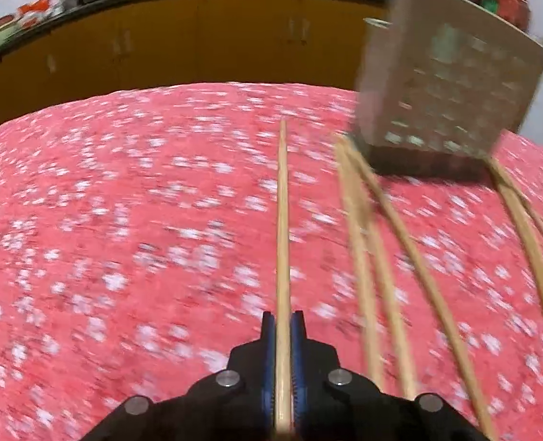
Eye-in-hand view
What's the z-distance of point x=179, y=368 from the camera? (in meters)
Close to 0.109 m.
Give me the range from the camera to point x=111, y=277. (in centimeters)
Roughly 13.7 cm from the viewpoint.
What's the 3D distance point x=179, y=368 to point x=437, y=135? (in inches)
Somewhere around 8.5 in.
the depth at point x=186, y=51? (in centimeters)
Estimated at 108.2 cm.
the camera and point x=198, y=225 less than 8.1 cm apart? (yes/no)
No
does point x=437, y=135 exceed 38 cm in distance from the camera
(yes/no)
No
